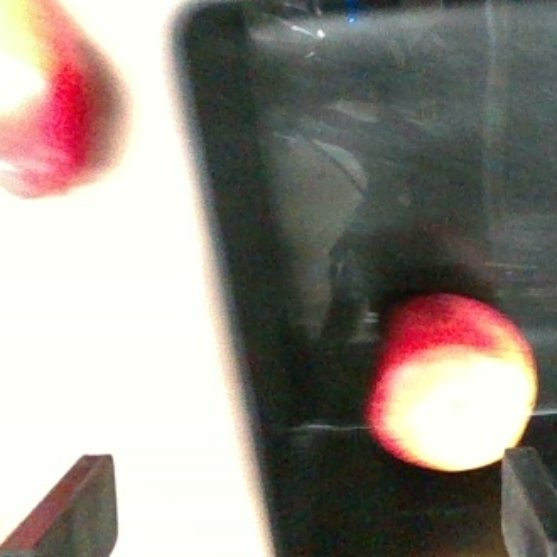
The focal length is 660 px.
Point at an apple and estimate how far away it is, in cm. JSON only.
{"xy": [453, 397], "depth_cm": 27.0}
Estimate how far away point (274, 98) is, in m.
0.29
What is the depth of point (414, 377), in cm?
27.2
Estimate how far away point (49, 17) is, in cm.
24.8
